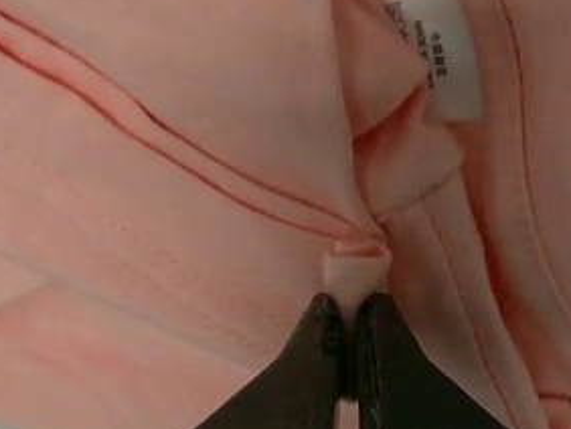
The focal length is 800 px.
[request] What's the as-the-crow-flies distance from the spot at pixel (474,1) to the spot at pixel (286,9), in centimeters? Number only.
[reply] 3.1
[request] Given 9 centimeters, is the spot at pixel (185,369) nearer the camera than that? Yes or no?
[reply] No.
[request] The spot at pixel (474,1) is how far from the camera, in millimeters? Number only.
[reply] 122
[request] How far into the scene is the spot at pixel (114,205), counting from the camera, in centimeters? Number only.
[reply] 16.6
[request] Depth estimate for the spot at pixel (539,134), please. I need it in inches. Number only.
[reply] 5.0
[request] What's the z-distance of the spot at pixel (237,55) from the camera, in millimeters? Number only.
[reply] 138
